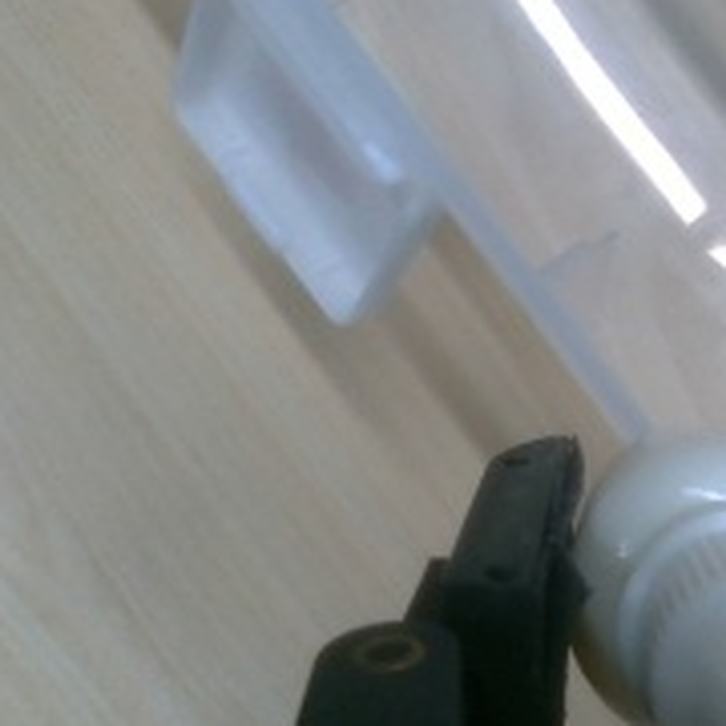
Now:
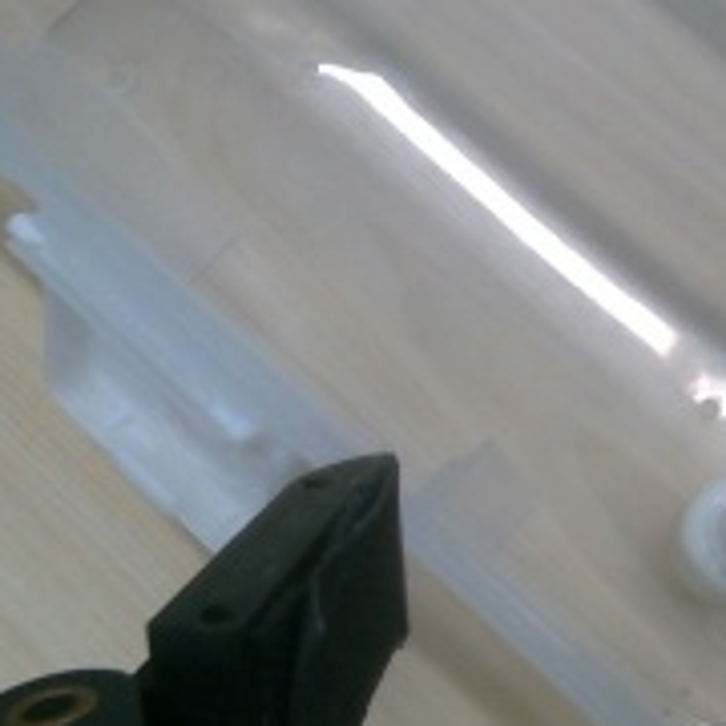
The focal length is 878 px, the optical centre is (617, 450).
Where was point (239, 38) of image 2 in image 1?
out of view
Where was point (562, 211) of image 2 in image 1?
[679, 39]
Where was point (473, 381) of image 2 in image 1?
[562, 190]
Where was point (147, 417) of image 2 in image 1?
[266, 150]
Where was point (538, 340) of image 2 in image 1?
[631, 163]
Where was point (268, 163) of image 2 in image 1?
out of view
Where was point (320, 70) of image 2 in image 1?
out of view
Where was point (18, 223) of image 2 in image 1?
out of view
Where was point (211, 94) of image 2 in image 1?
out of view
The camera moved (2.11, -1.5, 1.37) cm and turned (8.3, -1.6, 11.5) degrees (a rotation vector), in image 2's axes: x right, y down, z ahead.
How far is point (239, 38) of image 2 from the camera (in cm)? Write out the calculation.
Same point in image 1: out of view, so can't triangulate
Estimated depth ≈ 27.0 cm
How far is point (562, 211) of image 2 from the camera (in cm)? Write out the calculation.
Same point in image 1: (679, 39)
Lens distortion: small
Corrected for the turn = (679, 39) rotated by (-8.3, 1.6, -11.5) degrees = (633, 178)
Disparity in x = 633 - 562 = 71 px
Pixels from centre = 633 - 617 = 16 px
Depth = (focal length × move right - pixels from centre × move ahead) / disparity = (878 × 2.11 - 16 × 1.37) / 71 = (1852.58 - 21.92) / 71 = 1830.66 / 71 = 25.8 cm
